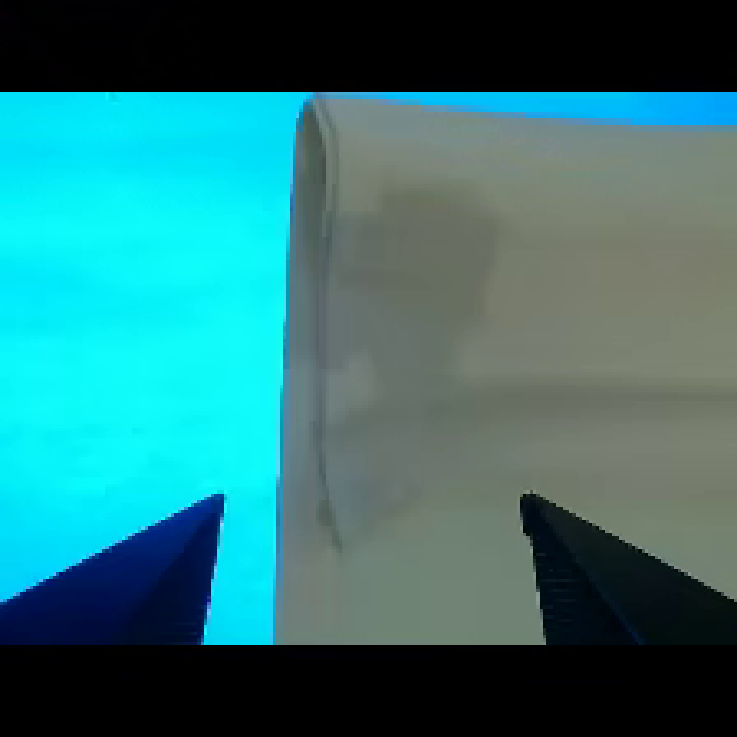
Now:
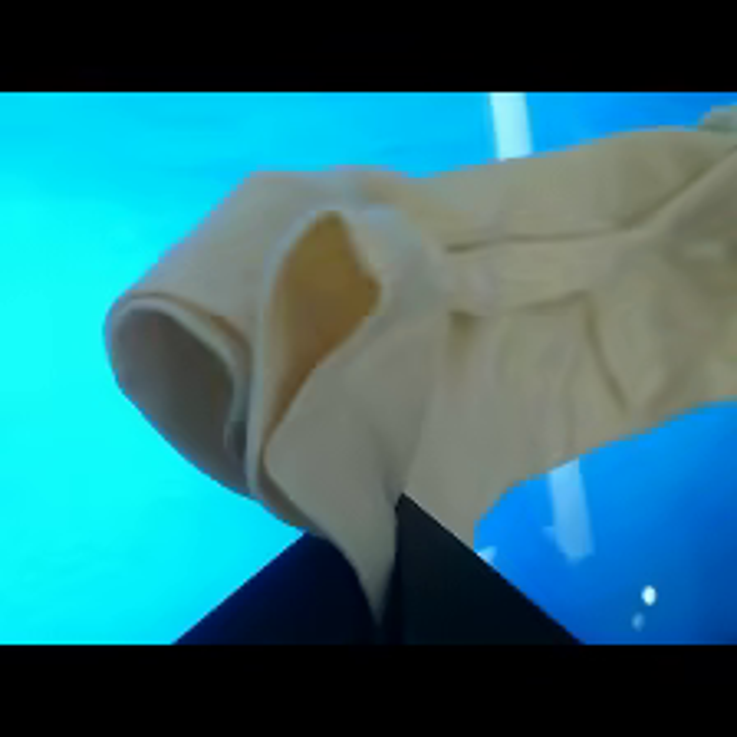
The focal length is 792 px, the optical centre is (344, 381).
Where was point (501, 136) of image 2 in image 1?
out of view
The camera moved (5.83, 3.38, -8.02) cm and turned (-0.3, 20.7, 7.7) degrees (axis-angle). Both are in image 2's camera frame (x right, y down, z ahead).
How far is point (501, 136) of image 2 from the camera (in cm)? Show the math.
Same point in image 1: out of view, so can't triangulate
Depth ~ 47.2 cm
